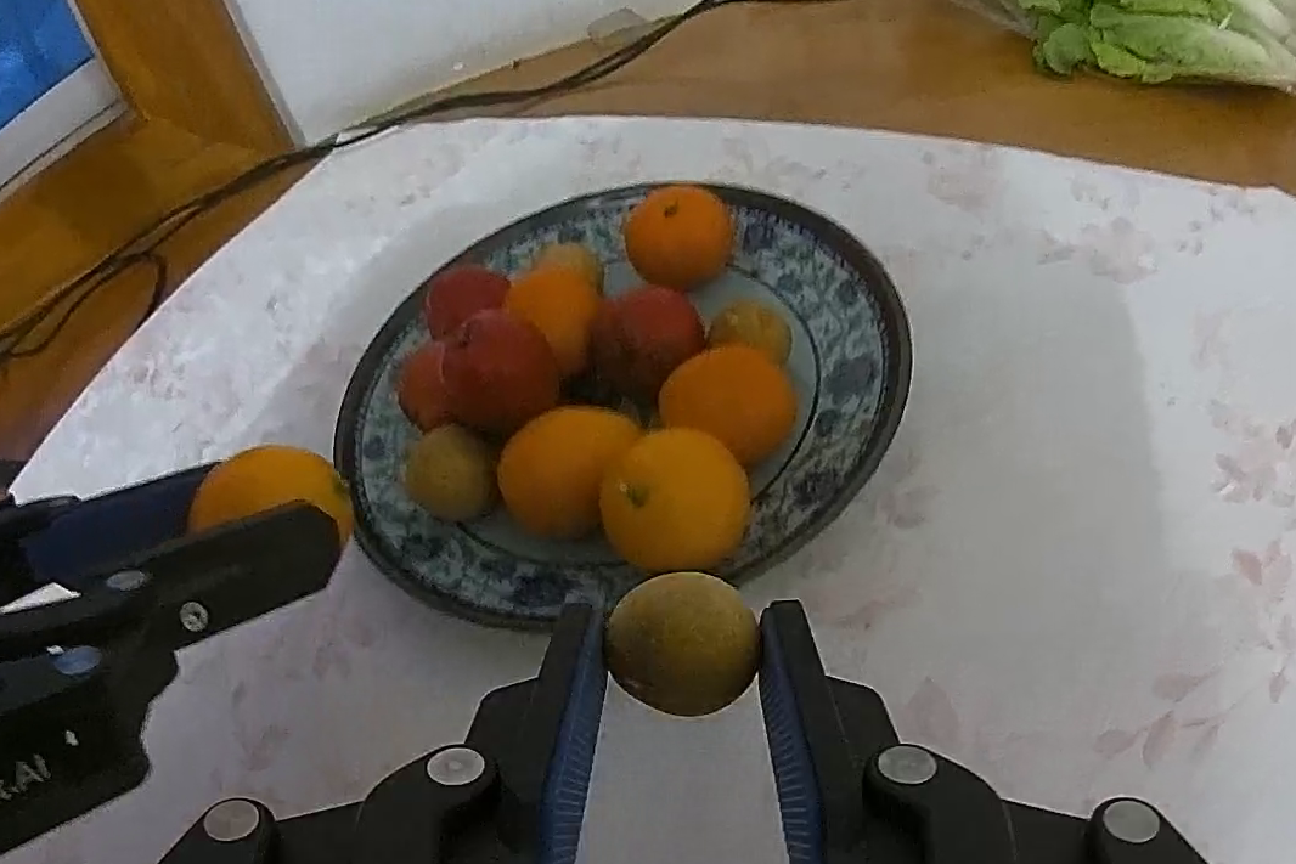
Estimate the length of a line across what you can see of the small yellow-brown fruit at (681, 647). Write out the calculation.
Actual size ≈ 2.4 cm
Edges: (681, 571), (681, 717)
Apparent size = 717 − 571 = 146 px
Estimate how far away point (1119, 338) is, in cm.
20.7
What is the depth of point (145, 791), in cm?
16.9
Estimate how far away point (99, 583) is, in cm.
9.3
